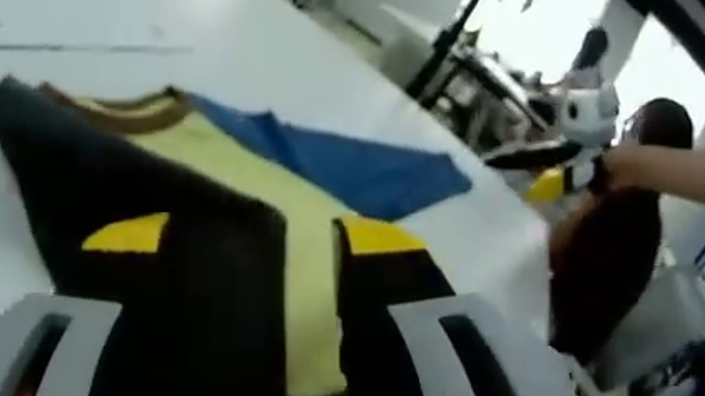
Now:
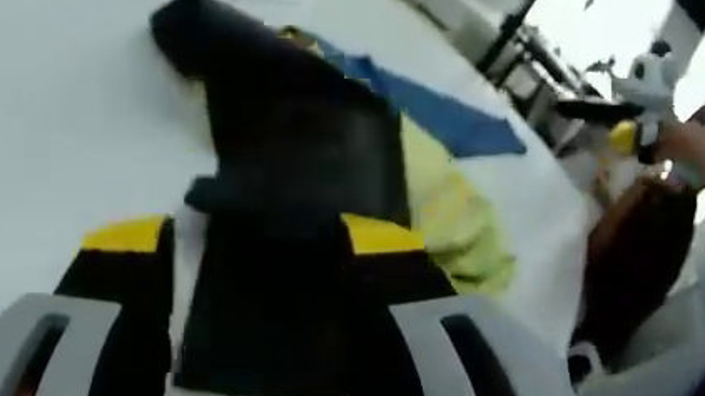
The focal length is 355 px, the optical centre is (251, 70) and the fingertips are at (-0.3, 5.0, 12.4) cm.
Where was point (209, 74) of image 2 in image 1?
[29, 185]
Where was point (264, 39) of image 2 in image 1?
[93, 141]
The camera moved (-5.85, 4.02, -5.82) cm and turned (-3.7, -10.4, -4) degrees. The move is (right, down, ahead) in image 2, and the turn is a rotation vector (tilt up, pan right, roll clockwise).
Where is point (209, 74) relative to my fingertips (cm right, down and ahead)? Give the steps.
Same point in image 1: (29, 185)
Lens distortion: too large to triangulate
Depth by eye ≈ 23.3 cm
Right of the camera = (x - centre x) · depth / focal length = (209 - 251) · 23.3 / 355 = -2.8 cm
Down from the camera = (y - centre y) · depth / focal length = (74 - 70) · 23.3 / 355 = 0.3 cm
From the fingertips = (right, down, depth) - fingertips = (-2.8, 0.3, 23.3) - (-0.3, 5.0, 12.4) = (-2.5, -4.7, 10.9) cm
Between the fingers? no
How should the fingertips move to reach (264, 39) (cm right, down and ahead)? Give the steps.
Same point in image 1: (93, 141)
Lens distortion: too large to triangulate
Depth by eye ≈ 22.4 cm
Right of the camera = (x - centre x) · depth / focal length = (264 - 251) · 22.4 / 355 = 0.8 cm
Down from the camera = (y - centre y) · depth / focal length = (39 - 70) · 22.4 / 355 = -2.0 cm
From the fingertips = (right, down, depth) - fingertips = (0.8, -2.0, 22.4) - (-0.3, 5.0, 12.4) = (1.1, -7.0, 10.0) cm
Between the fingers? no
